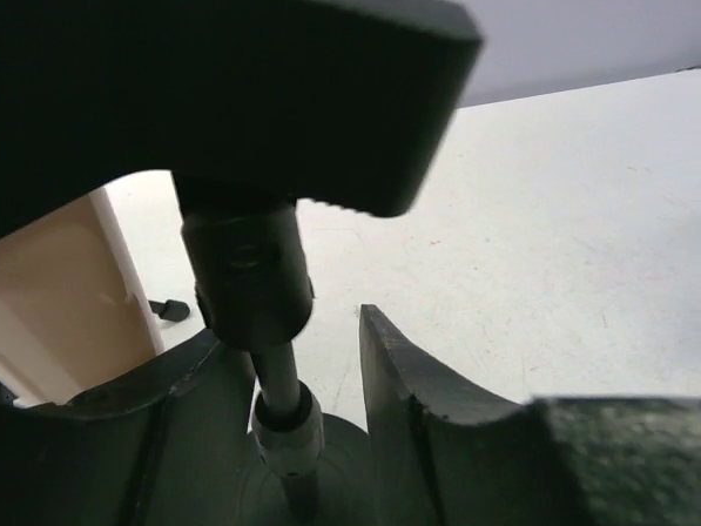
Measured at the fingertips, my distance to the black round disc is 6 inches.
